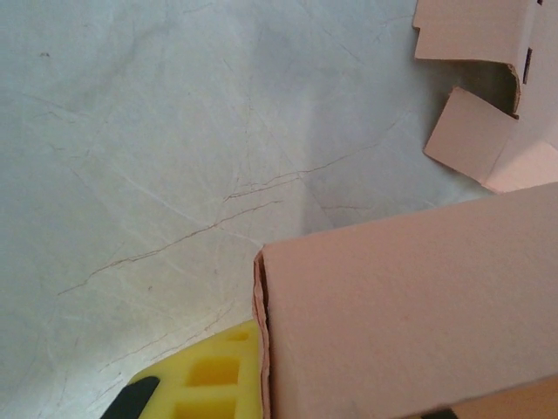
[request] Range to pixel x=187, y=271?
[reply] I'd estimate 4.3 in.
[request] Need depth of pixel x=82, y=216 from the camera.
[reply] Around 3.7 in.
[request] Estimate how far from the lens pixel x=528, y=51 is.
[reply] Around 7.1 in.
